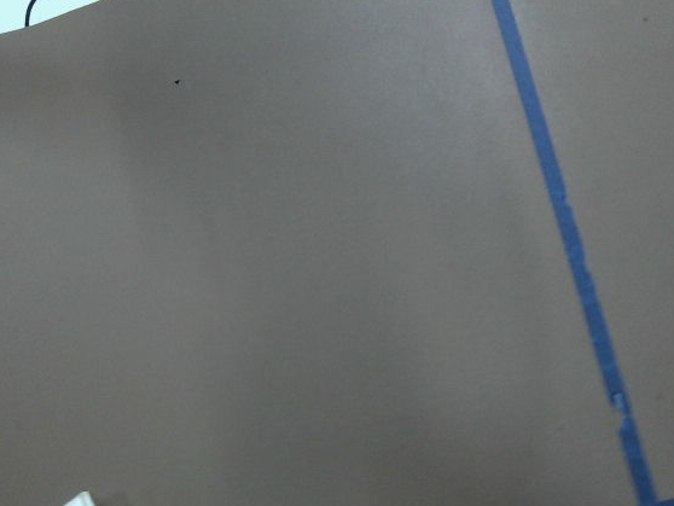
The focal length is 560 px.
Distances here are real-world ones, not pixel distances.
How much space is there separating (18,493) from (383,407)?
246 mm

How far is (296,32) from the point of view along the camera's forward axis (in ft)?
1.196

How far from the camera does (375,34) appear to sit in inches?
13.93

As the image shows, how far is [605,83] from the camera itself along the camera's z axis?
0.322 metres

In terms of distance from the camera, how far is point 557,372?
0.311 m

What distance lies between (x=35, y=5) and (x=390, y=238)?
0.357 m

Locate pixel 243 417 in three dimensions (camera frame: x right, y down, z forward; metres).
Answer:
(-0.057, 0.100, 0.345)

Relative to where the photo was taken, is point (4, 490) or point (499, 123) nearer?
point (499, 123)

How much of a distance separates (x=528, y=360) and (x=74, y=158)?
1.063 feet

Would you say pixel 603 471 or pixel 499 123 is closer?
pixel 603 471

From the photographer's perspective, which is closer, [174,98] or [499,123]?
[499,123]

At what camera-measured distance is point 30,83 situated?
402 millimetres

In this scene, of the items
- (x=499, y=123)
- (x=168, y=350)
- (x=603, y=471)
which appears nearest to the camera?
(x=603, y=471)

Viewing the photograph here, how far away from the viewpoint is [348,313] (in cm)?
33.9

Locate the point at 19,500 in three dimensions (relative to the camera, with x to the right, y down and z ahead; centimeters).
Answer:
(-20.5, 16.0, 36.8)

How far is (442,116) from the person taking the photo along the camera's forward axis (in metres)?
0.340

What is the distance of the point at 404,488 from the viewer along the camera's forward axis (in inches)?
12.66

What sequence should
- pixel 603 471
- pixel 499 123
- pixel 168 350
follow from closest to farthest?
pixel 603 471 → pixel 499 123 → pixel 168 350

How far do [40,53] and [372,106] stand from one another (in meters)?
0.246

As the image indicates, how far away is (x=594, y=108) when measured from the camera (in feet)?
1.055

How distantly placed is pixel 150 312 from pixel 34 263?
93mm

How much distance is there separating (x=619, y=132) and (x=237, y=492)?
310mm

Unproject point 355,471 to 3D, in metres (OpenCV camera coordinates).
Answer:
(0.011, 0.127, 0.328)
